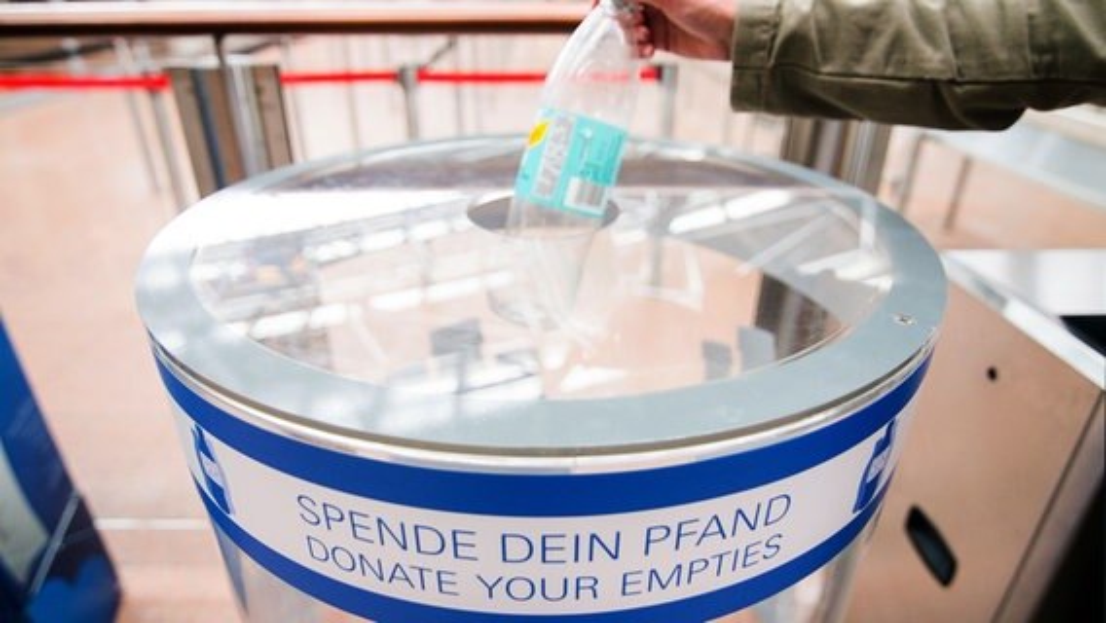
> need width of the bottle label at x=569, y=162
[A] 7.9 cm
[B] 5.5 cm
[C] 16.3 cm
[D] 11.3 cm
A
